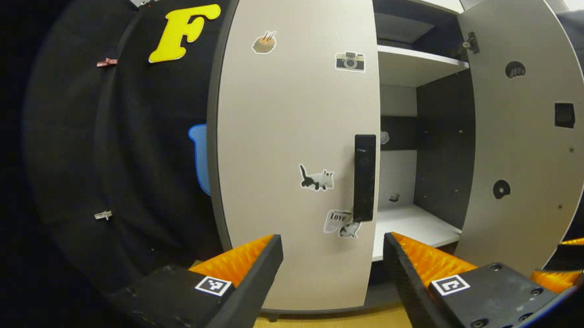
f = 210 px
Q1. From the camera's viewpoint, is the point at (301, 281) closer in than the handle seen at (364, 177)?
Options: No | Yes
A1. No

Q2. Given 1 m, is the point at (369, 296) nearer the camera than that?
Options: Yes | No
A2. Yes

Q3. which of the point at (293, 294) and the point at (208, 186) does the camera see from farther away
Options: the point at (293, 294) | the point at (208, 186)
A3. the point at (208, 186)

Q4. How far does the camera sit from the point at (166, 156)?
Options: 1.073 m | 0.689 m
A4. 0.689 m

Q5. From the camera, how far is the point at (192, 7)?
Options: 0.585 m | 0.918 m
A5. 0.585 m

Q6. The point at (495, 171): more than 0.6 m from the lens or not?
Options: Yes | No
A6. No

Q7. Checking: how far is the point at (495, 171) from the handle seen at (364, 177)?
Options: 0.268 m | 0.423 m
A7. 0.268 m

